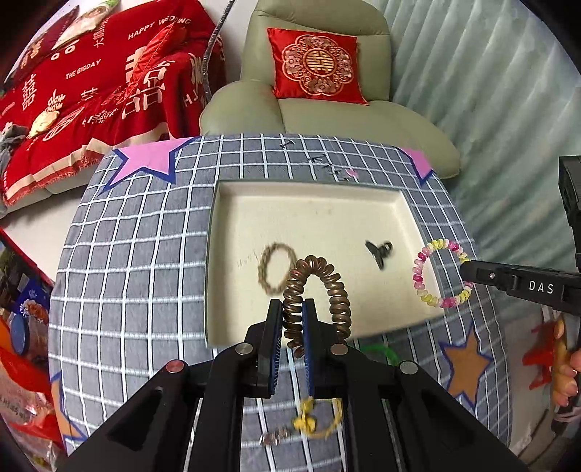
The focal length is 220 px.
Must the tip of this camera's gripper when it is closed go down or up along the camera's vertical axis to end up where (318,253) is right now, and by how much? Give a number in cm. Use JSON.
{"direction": "up", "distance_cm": 2.8}

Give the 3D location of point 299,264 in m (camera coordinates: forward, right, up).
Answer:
(0.131, 0.004, -0.009)

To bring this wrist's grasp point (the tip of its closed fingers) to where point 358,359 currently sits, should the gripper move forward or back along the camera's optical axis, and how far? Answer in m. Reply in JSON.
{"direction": "back", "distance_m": 0.063}

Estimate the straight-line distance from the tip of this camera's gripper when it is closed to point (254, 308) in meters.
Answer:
0.12

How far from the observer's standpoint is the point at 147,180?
300 millimetres

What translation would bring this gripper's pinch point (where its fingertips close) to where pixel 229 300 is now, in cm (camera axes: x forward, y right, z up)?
(10.3, -6.9, -2.2)

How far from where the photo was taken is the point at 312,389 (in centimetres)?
6.1

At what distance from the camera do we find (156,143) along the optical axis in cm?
35.1

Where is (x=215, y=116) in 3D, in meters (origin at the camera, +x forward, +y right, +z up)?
(0.513, -0.214, 0.365)

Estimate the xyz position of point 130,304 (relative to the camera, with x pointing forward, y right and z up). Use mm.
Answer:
(209, -193, -67)

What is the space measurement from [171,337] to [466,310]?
1.403ft

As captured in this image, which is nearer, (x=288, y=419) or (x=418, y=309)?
(x=288, y=419)

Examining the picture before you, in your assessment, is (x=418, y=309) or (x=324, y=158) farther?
(x=324, y=158)

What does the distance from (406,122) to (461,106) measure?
303 mm

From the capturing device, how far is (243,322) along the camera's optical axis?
0.23 m

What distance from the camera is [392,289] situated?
273 mm

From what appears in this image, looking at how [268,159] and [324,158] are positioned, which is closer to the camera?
[268,159]

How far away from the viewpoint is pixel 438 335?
9.90 inches

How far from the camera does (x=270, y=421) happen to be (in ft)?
0.58

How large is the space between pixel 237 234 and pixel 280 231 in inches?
2.19

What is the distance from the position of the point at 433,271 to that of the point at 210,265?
287 mm

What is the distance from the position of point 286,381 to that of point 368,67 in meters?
1.23

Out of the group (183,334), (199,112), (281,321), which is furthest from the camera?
(199,112)

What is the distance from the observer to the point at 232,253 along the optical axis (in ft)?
0.86

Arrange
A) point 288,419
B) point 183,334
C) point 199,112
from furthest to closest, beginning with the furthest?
point 199,112
point 183,334
point 288,419

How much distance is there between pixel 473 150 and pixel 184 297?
1047mm

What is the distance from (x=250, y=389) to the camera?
6.1cm
